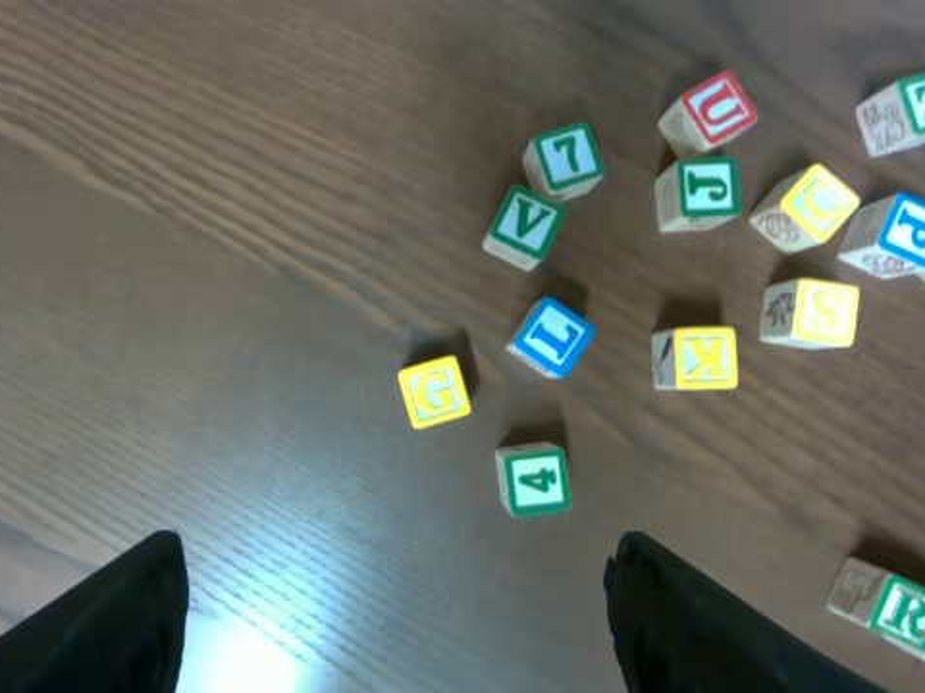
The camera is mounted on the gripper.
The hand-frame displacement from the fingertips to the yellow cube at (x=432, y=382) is 0.020 m to the right, 0.079 m down and 0.200 m forward.
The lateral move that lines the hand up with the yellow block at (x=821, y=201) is 0.214 m to the right.
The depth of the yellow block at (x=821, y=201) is 0.309 m.
